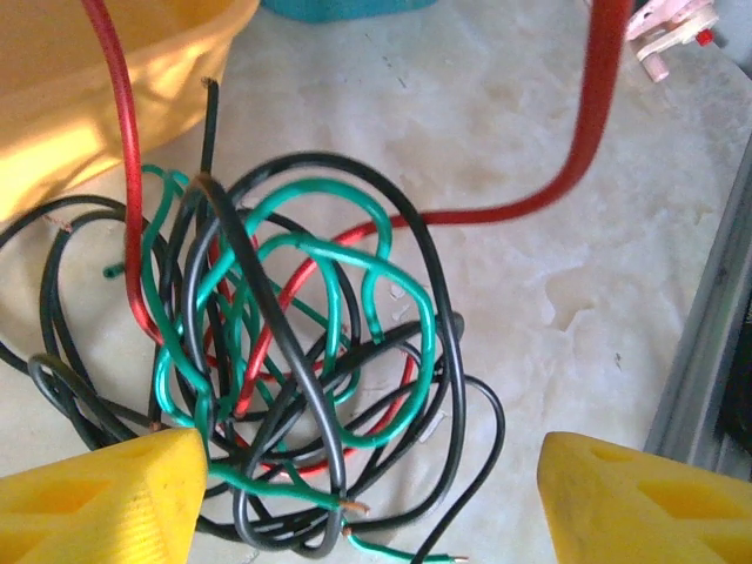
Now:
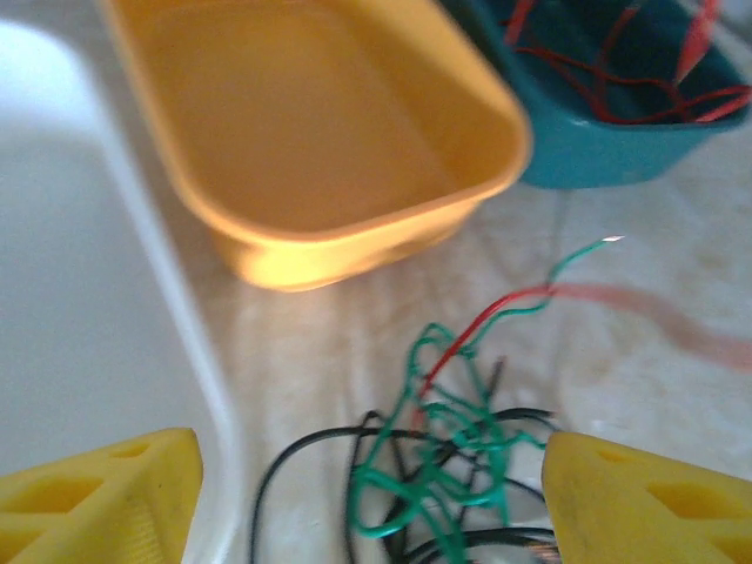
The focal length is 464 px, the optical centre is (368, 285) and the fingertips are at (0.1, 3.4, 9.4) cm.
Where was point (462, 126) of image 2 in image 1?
out of view
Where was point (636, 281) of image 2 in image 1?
[425, 123]
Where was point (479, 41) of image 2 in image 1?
out of view
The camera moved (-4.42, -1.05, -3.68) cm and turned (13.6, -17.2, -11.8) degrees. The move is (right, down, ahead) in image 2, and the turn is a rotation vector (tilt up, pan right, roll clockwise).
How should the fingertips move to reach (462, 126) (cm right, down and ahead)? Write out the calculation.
In image 1: out of view, so can't triangulate
Estimated depth ≈ 25.5 cm
Right of the camera = (x - centre x) * depth / focal length = (462 - 368) * 25.5 / 464 = 5.2 cm
Down from the camera = (y - centre y) * depth / focal length = (126 - 285) * 25.5 / 464 = -8.7 cm
From the fingertips = (right, down, depth) - fingertips = (5.2, -8.7, 25.5) - (0.1, 3.4, 9.4) = (5.1, -12.1, 16.1) cm
Between the fingers? no
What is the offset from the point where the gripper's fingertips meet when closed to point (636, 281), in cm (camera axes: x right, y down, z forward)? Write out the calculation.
In image 1: (425, 123)
Lens distortion: small
With the camera's turn undone = (425, 123) rotated by (-13.6, 17.2, 11.8) degrees = (592, 260)
Shift in x = 592 - 636 = -44 px
Pixels from centre = 592 - 368 = 224 px
Depth = (focal length * move right - pixels from centre * move ahead) / shift = (464 * (-4.42) - 224 * (-3.68)) / (-44) = (-2050.88 - (-824.32)) / (-44) = -1226.56 / (-44) = 27.9 cm
Right of the camera ≈ 16.3 cm
Down from the camera ≈ -0.3 cm
From the fingertips = (right, down, depth) - fingertips = (16.3, -0.3, 27.9) - (0.1, 3.4, 9.4) = (16.2, -3.7, 18.5) cm
Between the fingers? no
